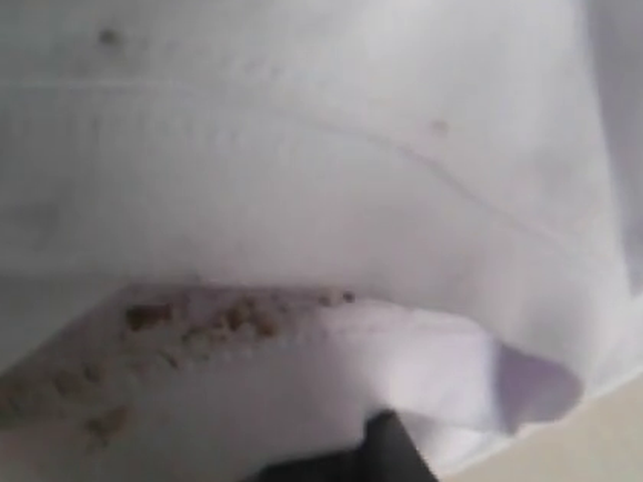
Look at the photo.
1. depth from camera for the spot at pixel (619, 395)
A. 7 cm
B. 14 cm
C. 4 cm
B. 14 cm
2. Can you tell how far the spot at pixel (642, 467) is from the camera?
A. 14 cm
B. 7 cm
C. 10 cm
A. 14 cm
3. Does the spot at pixel (528, 455) lie beyond 10 cm of the camera?
A. Yes
B. No
A. Yes
4. Estimate the true distance between the spot at pixel (642, 467) and the spot at pixel (600, 435). Round it.
1 cm
5. Work out how far the spot at pixel (600, 435) is from the camera's viewpoint.
A. 22 cm
B. 14 cm
B. 14 cm
